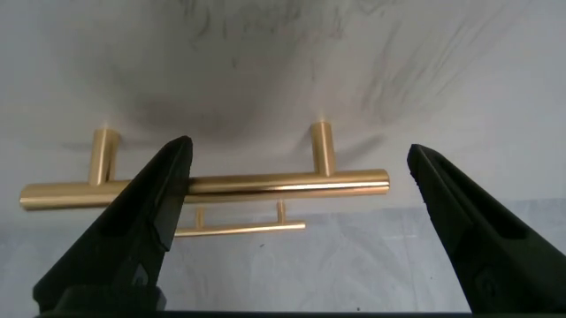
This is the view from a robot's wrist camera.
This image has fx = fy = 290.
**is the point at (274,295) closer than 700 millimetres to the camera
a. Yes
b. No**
a

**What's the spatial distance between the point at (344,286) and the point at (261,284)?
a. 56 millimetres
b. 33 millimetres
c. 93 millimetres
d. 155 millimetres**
d

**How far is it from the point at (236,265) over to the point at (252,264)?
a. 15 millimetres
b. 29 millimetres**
b

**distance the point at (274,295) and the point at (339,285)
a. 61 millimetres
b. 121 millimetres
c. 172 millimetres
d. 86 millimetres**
b

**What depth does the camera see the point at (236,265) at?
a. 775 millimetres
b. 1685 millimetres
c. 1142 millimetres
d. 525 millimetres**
d

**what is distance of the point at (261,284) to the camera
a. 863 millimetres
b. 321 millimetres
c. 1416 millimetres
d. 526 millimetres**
d

